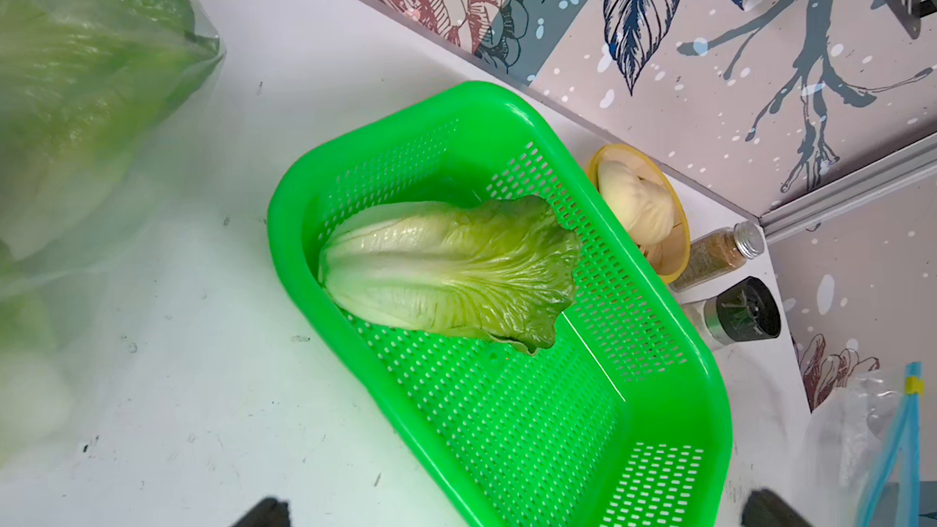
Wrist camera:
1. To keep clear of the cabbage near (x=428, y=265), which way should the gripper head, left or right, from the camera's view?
right
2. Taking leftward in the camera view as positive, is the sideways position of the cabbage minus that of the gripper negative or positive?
positive
